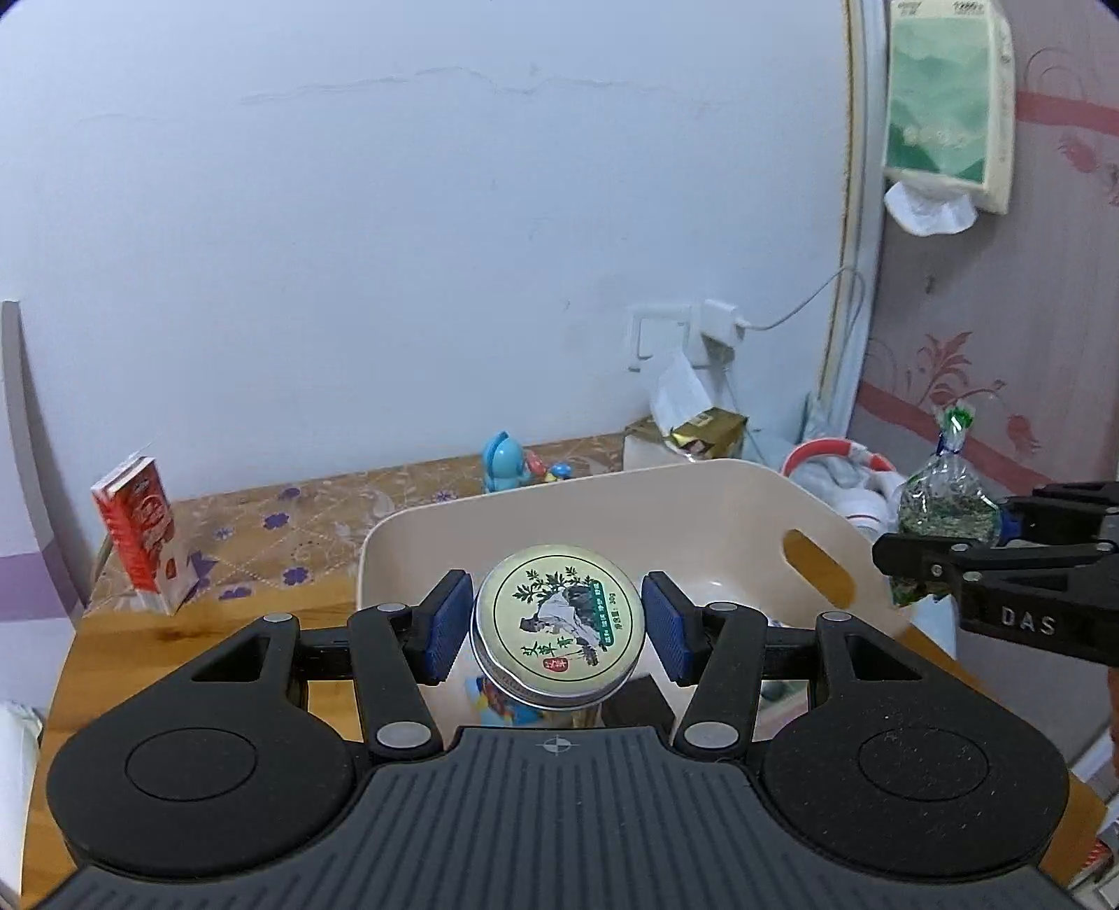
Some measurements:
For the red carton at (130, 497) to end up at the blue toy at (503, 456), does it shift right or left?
right

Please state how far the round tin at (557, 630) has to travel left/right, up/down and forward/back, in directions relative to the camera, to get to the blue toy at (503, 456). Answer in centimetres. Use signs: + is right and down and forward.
-5.5, -4.7, +38.8

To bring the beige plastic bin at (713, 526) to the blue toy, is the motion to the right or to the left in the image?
left

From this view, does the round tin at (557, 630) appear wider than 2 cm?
yes

